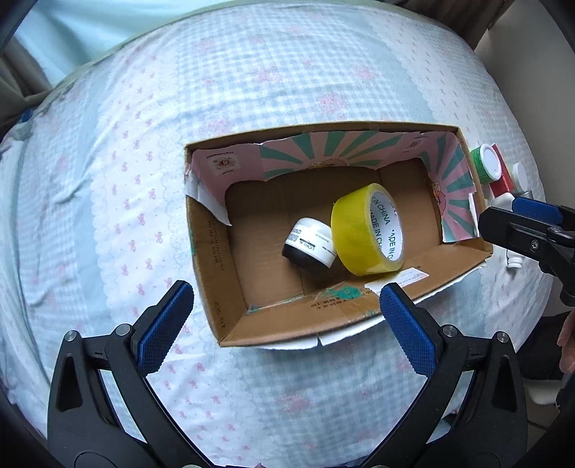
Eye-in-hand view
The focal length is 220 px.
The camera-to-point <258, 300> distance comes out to 247 millimeters.
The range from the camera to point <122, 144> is 262 millimeters.
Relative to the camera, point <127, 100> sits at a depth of 272 millimeters.
